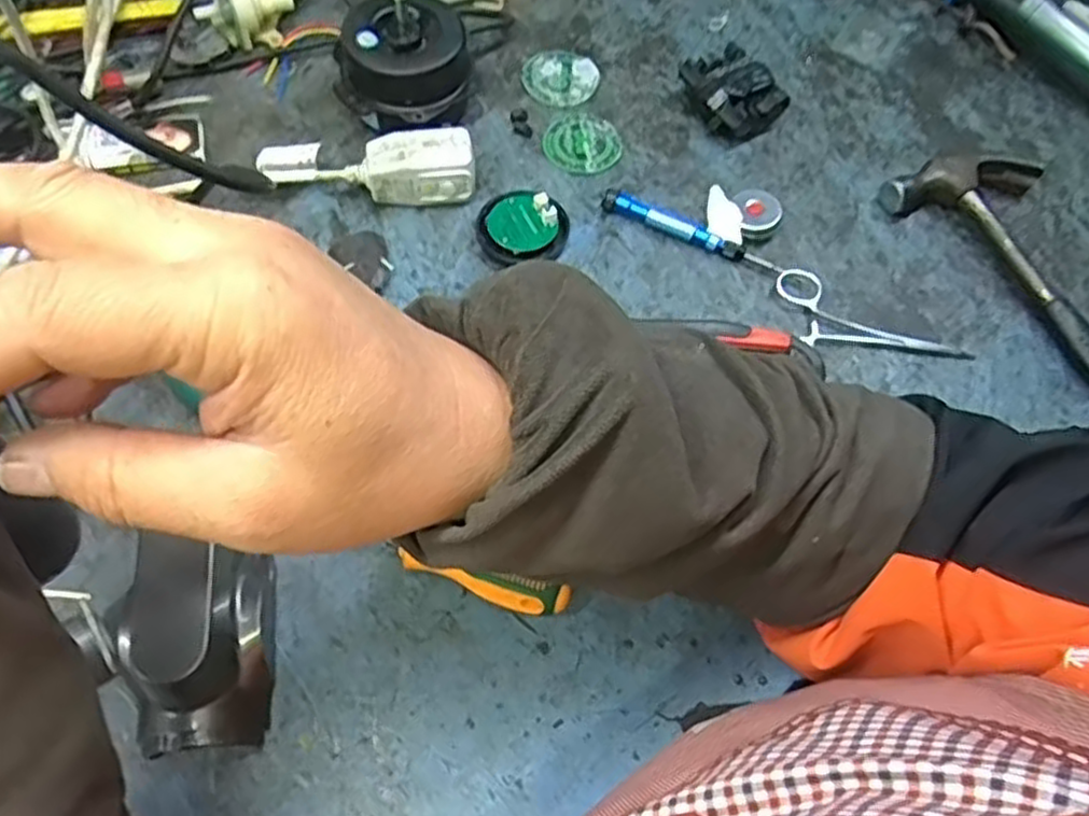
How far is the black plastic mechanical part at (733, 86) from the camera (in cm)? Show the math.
Edges: (690, 58), (758, 135)
Real size ≈ 7.2 cm
Size in the image = sqrt((758 - 690)^2 + (135 - 58)^2) = 103 px
Focal length ≈ 790 px
Depth = focal length * real size / size in the image = 790 * 7.2 / 103 = 55.2 cm
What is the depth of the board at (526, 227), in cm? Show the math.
Edges: (483, 222), (560, 222)
Real size ≈ 4.9 cm
Size in the image = 560 - 483 = 77 px
Depth = focal length * real size / size in the image = 790 * 4.9 / 77 = 50.3 cm
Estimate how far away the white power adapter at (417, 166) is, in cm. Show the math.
Edges: (358, 173), (475, 163)
Real size ≈ 7.5 cm
Size in the image = sqrt((475 - 358)^2 + (173 - 163)^2) = 117 px
Depth = focal length * real size / size in the image = 790 * 7.5 / 117 = 50.6 cm
